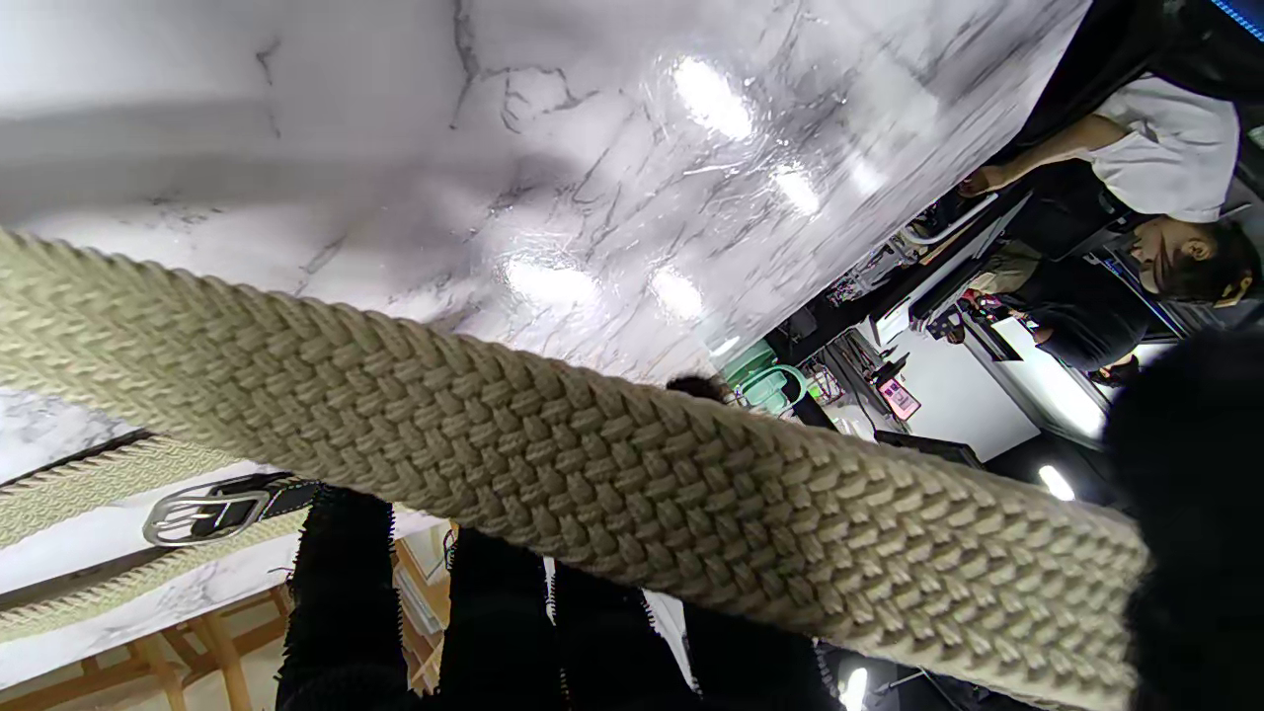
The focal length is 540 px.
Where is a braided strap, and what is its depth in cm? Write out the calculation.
Position in the image: (593, 485)
Edges: (539, 553), (592, 371)
Apparent size = √((592 - 539)² + (553 - 371)²) = 190 px
True size ≈ 2.8 cm
Distance from the camera = focal length · true size / apparent size = 540 · 2.8 / 190 = 8.0 cm
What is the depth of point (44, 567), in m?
0.214
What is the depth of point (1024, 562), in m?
0.079
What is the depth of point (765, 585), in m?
0.079
